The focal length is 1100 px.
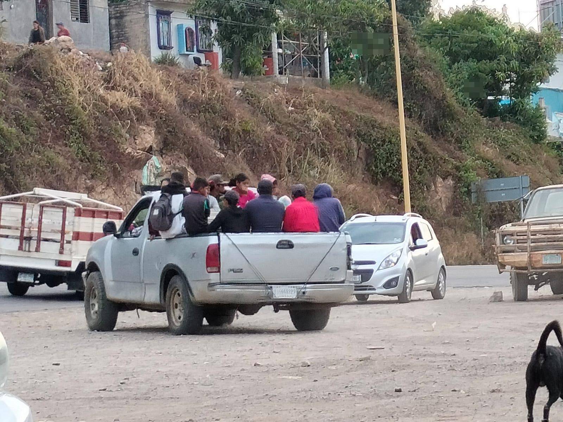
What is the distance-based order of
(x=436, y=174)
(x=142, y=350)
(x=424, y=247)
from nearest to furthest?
(x=142, y=350)
(x=424, y=247)
(x=436, y=174)

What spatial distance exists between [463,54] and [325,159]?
1469 cm

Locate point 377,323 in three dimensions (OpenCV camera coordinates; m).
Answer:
(1.37, 1.60, 15.66)

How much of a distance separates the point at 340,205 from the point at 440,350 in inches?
216

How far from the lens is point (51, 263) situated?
2105cm

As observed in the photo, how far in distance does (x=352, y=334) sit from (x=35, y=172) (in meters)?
21.7

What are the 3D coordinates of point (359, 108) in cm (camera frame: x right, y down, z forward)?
(347, -455, 4891)

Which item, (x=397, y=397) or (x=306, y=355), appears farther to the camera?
(x=306, y=355)

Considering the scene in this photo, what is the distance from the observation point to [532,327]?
14.1 meters

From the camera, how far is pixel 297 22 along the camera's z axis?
161 ft

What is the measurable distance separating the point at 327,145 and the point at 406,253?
82.4ft

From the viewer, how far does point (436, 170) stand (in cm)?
4906

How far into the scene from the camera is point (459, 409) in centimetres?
802

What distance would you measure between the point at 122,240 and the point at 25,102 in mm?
22175

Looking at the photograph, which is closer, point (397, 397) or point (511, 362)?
point (397, 397)

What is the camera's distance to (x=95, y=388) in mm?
9609

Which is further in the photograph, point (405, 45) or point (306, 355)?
point (405, 45)

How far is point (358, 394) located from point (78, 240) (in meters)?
13.1

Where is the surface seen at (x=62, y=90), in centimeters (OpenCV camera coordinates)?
(-729, -402, 3647)

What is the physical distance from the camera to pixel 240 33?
152 feet

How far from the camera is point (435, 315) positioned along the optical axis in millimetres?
16703

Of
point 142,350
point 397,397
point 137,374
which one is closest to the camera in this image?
point 397,397

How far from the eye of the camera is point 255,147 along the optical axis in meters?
42.1
